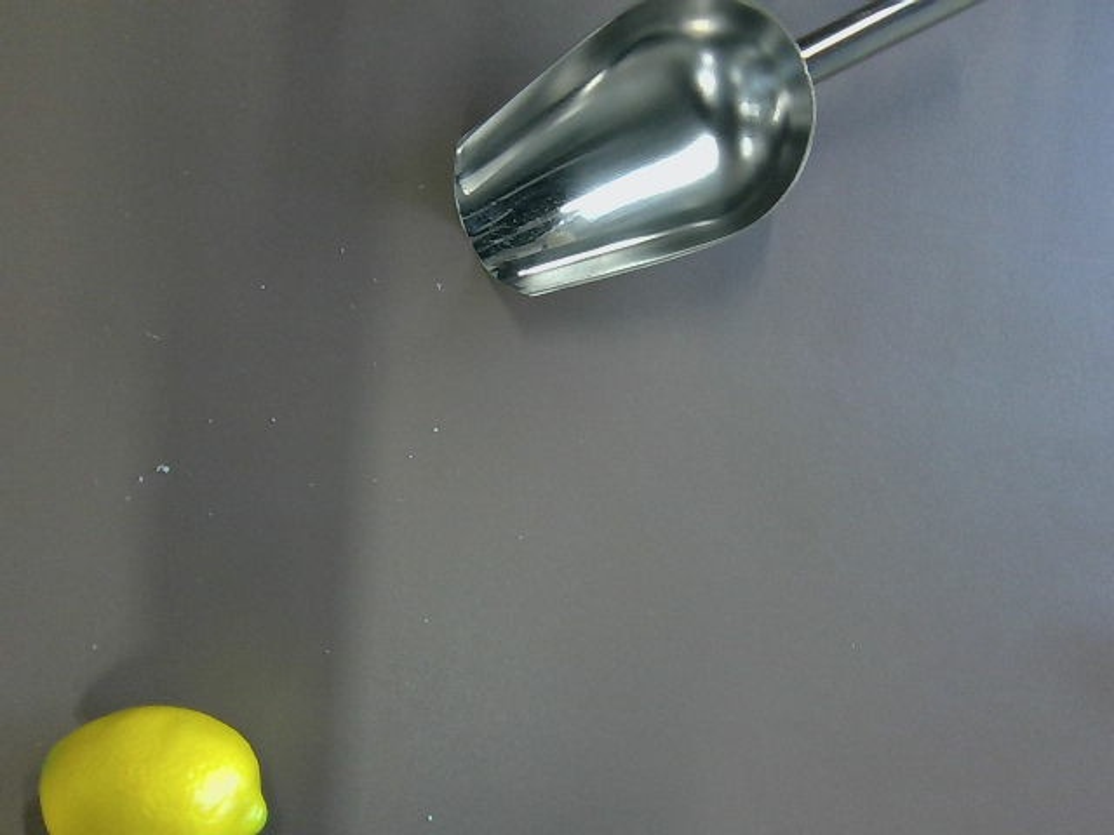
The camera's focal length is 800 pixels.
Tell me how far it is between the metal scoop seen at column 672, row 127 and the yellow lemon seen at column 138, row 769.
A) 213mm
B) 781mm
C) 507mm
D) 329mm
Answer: D) 329mm
